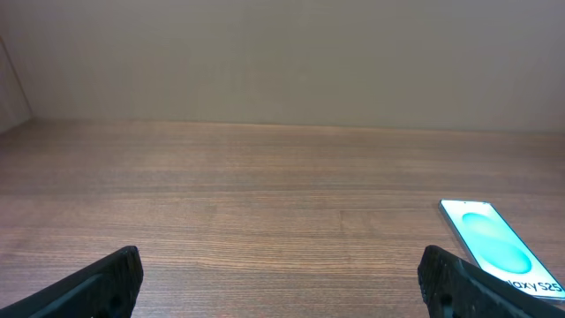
To reach the phone seen at (500, 254), the hand has to go right.
Ignoring sideways offset, the phone seen at (500, 254) is ahead of the fingertips along the gripper's pointing direction by 168 mm.
